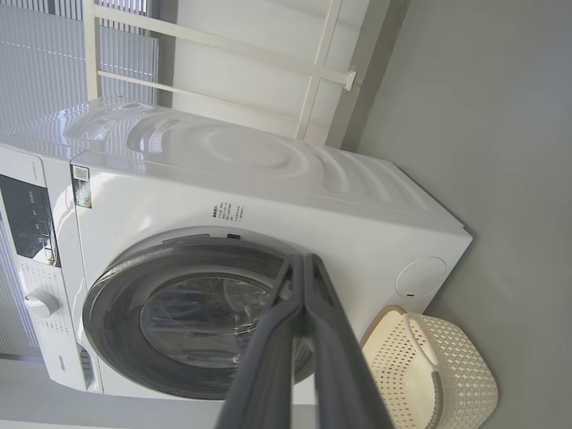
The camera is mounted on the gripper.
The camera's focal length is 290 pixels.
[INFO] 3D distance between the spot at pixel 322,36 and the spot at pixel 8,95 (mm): 1294
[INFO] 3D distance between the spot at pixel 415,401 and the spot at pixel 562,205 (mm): 493
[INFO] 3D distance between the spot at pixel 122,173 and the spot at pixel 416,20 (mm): 1005
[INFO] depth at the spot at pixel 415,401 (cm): 62.2
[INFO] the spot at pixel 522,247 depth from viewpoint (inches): 17.7
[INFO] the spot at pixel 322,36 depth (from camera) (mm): 1074
